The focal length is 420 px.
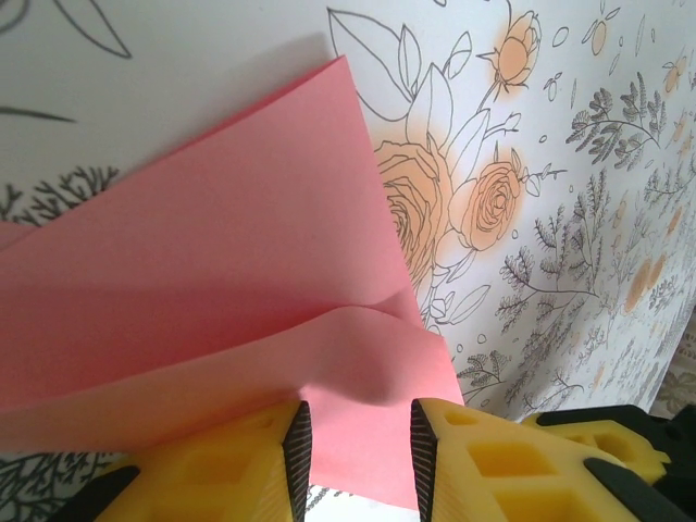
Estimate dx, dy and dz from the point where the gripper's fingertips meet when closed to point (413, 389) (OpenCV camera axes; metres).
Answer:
(0.015, 0.000, 0.021)

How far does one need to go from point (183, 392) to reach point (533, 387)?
178 mm

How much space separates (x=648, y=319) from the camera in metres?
0.346

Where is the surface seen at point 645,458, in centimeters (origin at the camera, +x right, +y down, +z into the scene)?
(9.7, 6.5, 13.8)

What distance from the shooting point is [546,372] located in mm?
206

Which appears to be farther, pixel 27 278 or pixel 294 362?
pixel 294 362

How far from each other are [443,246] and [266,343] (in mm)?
54

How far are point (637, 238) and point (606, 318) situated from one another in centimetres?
4.9

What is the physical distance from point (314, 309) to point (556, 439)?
4.8 cm

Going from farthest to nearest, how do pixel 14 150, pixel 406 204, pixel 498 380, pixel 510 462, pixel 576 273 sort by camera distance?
1. pixel 576 273
2. pixel 498 380
3. pixel 406 204
4. pixel 510 462
5. pixel 14 150

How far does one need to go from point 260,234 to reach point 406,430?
78 millimetres

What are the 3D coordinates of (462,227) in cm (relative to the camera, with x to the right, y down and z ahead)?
(3.0, -0.9, 11.4)

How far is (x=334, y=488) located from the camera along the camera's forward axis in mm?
113

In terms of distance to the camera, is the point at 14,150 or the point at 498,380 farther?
the point at 498,380

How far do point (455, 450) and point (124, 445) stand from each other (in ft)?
0.172

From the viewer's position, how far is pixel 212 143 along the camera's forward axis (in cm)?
6.1

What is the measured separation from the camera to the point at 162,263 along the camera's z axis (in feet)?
0.203

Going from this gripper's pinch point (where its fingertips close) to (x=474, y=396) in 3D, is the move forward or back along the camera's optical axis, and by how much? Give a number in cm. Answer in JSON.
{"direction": "forward", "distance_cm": 6.3}

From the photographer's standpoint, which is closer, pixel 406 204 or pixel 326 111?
pixel 326 111

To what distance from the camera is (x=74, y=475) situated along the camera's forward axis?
0.211 feet

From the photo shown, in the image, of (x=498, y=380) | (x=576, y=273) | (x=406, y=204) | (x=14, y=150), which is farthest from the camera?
(x=576, y=273)

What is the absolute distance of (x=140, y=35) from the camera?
0.169ft

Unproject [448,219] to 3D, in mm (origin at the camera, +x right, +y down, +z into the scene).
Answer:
(25, -11, 108)

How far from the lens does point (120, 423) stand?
0.213 feet

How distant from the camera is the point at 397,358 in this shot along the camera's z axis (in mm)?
107

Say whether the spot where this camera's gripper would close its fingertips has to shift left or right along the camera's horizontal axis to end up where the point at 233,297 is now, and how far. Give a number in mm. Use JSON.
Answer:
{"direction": "left", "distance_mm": 22}

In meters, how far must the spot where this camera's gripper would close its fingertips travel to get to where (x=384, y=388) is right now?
0.013
